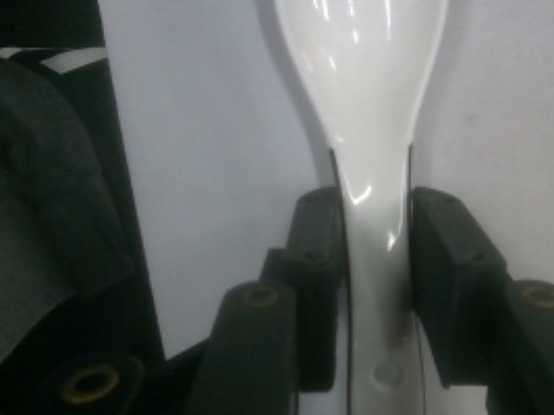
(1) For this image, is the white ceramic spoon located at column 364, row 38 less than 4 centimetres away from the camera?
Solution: no
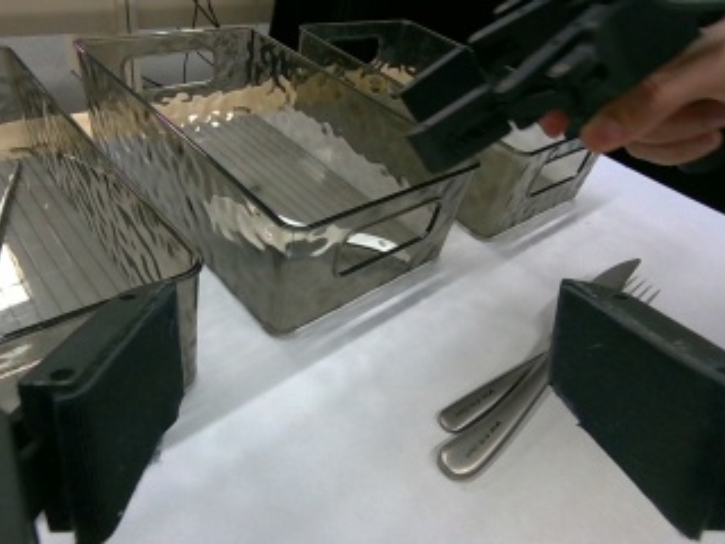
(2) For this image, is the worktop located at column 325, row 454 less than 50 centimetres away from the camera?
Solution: yes
